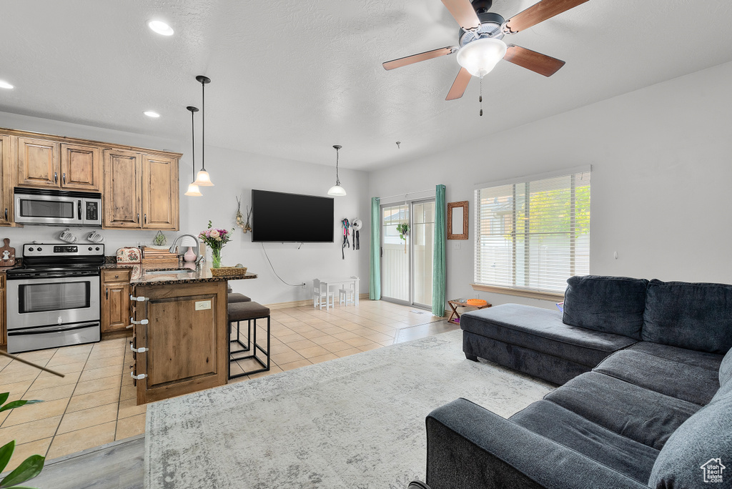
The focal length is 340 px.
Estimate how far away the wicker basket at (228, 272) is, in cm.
280.5
